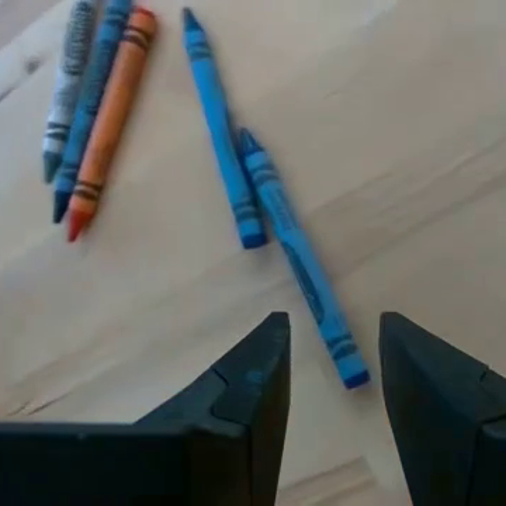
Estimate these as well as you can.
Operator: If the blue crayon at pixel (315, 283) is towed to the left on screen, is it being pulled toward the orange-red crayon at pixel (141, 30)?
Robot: Yes
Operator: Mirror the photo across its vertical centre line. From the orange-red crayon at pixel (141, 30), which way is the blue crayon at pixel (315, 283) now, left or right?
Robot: Left
